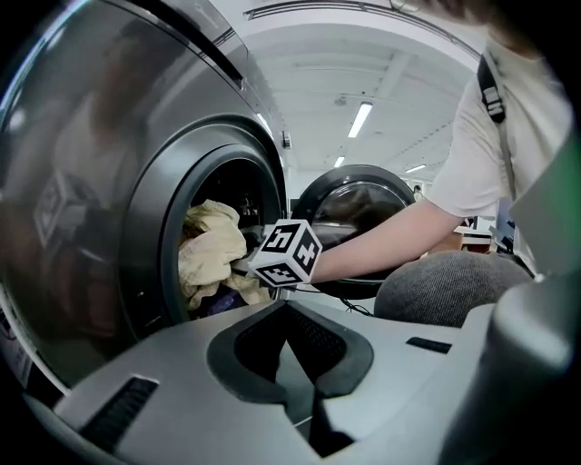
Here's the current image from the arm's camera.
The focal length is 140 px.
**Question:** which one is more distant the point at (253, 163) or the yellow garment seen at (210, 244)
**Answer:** My answer is the point at (253, 163).

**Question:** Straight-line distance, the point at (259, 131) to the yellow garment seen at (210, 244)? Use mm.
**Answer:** Around 211 millimetres, point to point.

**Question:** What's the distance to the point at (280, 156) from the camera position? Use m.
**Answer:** I'd estimate 0.337 metres.

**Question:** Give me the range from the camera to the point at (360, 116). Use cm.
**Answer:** It's 195.7 centimetres away.

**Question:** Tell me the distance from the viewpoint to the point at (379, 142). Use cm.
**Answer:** Close to 286.6 centimetres.

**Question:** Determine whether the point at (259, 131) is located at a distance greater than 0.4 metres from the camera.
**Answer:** No.

